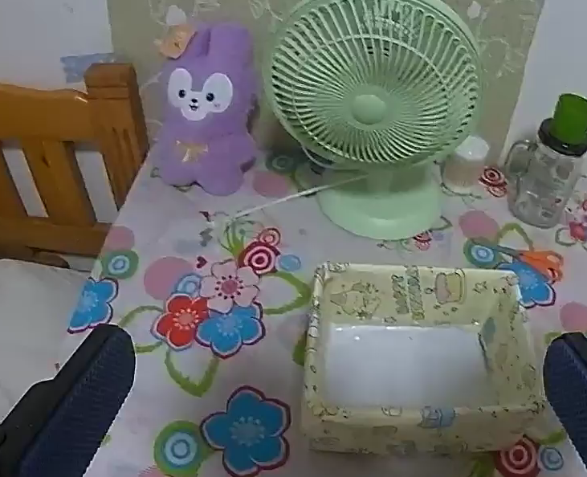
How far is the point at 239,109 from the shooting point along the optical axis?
61.9 cm

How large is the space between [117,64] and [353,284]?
461mm

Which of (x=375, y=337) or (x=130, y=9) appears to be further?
(x=130, y=9)

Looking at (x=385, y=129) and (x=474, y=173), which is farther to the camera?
(x=474, y=173)

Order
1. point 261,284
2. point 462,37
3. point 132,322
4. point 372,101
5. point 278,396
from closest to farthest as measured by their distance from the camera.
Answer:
point 462,37 → point 372,101 → point 278,396 → point 132,322 → point 261,284

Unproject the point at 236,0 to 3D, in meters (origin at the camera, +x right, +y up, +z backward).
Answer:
(-0.079, 0.307, -0.587)

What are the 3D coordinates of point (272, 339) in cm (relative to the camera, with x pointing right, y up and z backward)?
(-2.3, -10.7, -51.9)

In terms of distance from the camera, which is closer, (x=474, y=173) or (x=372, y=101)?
(x=372, y=101)

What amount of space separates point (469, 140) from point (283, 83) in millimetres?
314

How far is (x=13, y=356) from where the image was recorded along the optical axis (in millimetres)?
544

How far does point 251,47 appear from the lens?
61.8 cm

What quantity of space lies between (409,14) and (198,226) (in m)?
0.377

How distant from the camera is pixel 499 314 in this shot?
45.6 centimetres

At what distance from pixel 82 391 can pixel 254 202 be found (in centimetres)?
58.0

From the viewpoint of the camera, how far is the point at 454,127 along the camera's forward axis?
45.8 cm

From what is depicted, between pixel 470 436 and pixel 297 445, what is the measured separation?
15.8cm

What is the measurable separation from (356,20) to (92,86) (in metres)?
0.428

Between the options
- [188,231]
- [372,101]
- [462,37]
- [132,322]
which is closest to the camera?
[462,37]

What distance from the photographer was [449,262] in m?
0.591

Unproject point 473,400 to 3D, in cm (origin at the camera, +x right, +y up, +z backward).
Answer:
(17.5, -16.5, -45.2)

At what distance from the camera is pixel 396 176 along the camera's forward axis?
0.664 m

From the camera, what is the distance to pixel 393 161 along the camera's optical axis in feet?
1.631

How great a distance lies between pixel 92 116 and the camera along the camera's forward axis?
26.80 inches
